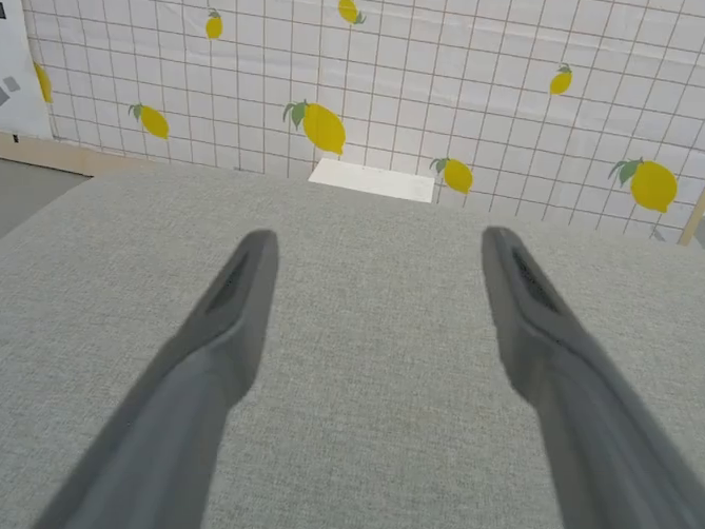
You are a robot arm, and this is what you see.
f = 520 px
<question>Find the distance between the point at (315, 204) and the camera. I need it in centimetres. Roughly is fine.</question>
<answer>42</answer>
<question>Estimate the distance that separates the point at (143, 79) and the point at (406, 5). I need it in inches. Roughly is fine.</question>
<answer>20</answer>
